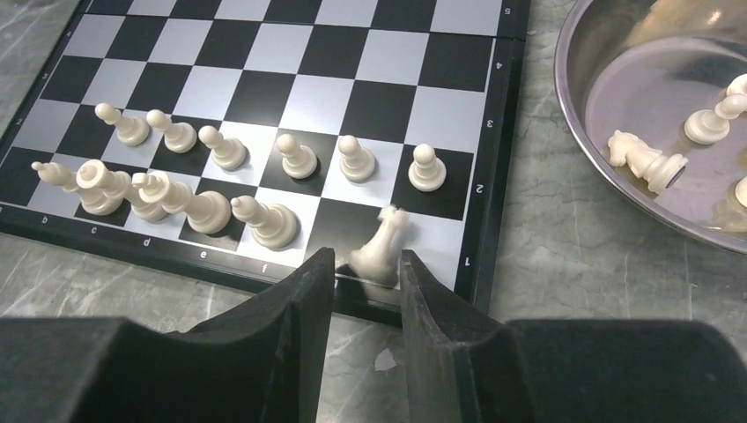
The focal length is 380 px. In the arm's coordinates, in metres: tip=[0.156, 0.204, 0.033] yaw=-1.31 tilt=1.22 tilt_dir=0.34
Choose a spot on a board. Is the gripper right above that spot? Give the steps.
Board: pixel (393, 72)
Spot straight below the gripper: (370, 262)
Error right in the image: about 0.009 m
Error up in the image: about 0.094 m
Image right, in the arm's axes = (cos(yaw), sin(yaw)) = (cos(-1.31), sin(-1.31)) = (0.258, -0.966)
Image up, in the arm's axes = (-sin(yaw), cos(yaw)) = (0.966, 0.258)
Move = error right * image right + error up * image up = 0.009 * (0.258, -0.966) + 0.094 * (0.966, 0.258) = (0.093, 0.016) m
New position = tip + move = (0.156, 0.204) + (0.093, 0.016) = (0.249, 0.220) m
Length of the move = sqrt(0.093^2 + 0.016^2) = 0.094 m
Lined up (within 0.02 m)? 0.094 >= 0.02, so no
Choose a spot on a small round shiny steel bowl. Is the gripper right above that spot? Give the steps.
Small round shiny steel bowl: pixel (652, 53)
Spot straight below the gripper: (370, 262)
Error right in the image: about 0.135 m
Error up in the image: about 0.102 m
Image right, in the arm's axes = (cos(yaw), sin(yaw)) = (cos(-1.31), sin(-1.31)) = (0.258, -0.966)
Image up, in the arm's axes = (-sin(yaw), cos(yaw)) = (0.966, 0.258)
Move = error right * image right + error up * image up = 0.135 * (0.258, -0.966) + 0.102 * (0.966, 0.258) = (0.133, -0.104) m
New position = tip + move = (0.156, 0.204) + (0.133, -0.104) = (0.289, 0.100) m
Length of the move = sqrt(0.133^2 + (-0.104)^2) = 0.169 m
Lined up (within 0.02 m)? 0.169 >= 0.02, so no
